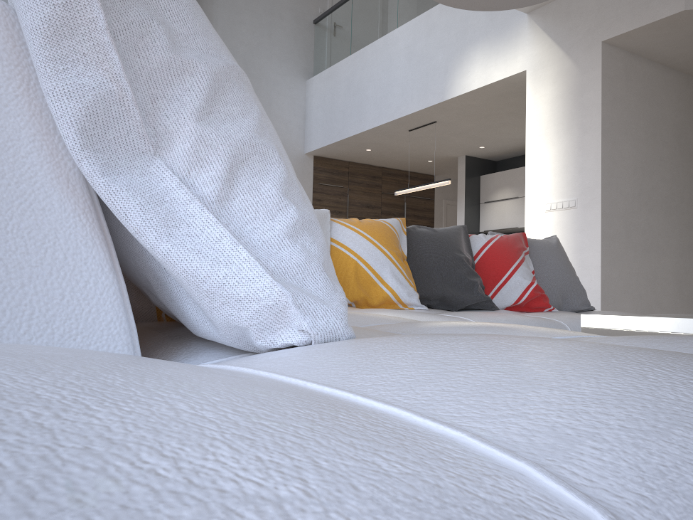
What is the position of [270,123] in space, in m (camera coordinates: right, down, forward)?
(-0.08, -0.15, 0.67)

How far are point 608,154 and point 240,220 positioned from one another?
4824mm

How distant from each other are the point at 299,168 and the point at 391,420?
874 centimetres

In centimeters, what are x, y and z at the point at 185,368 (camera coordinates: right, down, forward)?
(-8, 5, 31)

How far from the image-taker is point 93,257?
1.82 ft

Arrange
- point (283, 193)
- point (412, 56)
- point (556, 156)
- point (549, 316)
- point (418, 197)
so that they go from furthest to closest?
point (418, 197)
point (412, 56)
point (556, 156)
point (549, 316)
point (283, 193)

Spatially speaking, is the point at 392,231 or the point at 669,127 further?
the point at 669,127

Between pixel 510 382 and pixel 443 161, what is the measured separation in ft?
29.7

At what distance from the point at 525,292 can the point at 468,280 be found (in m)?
0.36

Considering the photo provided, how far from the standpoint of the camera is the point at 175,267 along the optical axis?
21.1 inches

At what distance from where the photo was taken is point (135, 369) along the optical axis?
10.6 inches

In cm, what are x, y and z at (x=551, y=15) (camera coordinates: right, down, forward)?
(172, -205, 529)

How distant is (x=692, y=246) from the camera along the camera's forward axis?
17.8 ft

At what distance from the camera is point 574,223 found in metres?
4.97

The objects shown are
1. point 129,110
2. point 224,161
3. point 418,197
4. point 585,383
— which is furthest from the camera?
point 418,197

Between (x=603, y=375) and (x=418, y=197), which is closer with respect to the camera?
(x=603, y=375)

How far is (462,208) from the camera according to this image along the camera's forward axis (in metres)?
8.72

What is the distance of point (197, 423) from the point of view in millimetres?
191

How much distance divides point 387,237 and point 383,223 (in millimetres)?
100

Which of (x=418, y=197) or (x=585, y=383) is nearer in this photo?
(x=585, y=383)

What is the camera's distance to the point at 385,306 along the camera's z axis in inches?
97.2

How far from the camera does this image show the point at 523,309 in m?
2.89

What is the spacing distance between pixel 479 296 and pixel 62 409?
258 cm
